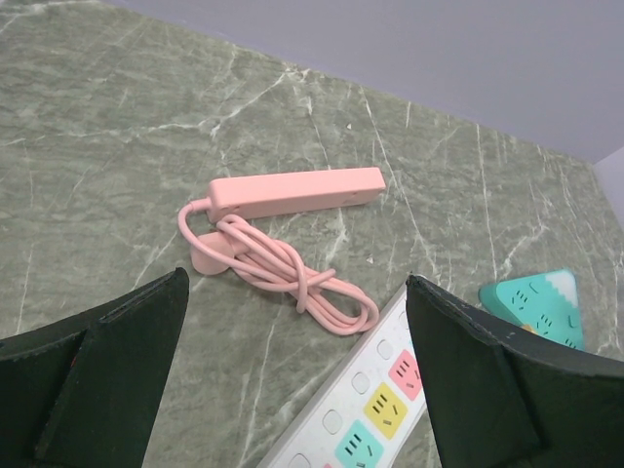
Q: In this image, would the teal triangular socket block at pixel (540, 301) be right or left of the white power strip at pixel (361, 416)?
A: Right
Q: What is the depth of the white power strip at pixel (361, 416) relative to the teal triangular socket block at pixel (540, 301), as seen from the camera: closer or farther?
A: Closer
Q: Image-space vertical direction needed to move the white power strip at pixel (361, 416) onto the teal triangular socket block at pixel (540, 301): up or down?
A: Up
